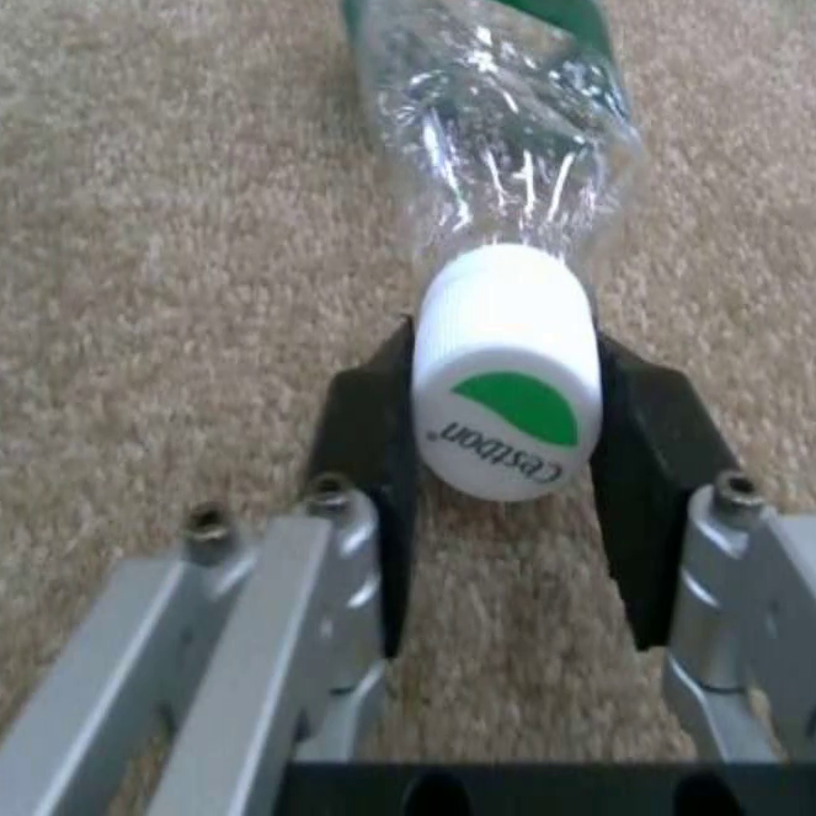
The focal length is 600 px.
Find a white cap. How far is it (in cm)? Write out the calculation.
Location: (507, 364)
Edges: (412, 378), (598, 367)
Size in pixels = sqrt((598 - 412)^2 + (378 - 367)^2) = 186 px
True size ≈ 3.2 cm
Depth = focal length * true size / size in pixels = 600 * 3.2 / 186 = 10.3 cm
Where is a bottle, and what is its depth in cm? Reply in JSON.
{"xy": [495, 104], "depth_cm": 12.8}
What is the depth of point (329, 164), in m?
0.170
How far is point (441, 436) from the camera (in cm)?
10.6
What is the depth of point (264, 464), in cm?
11.6
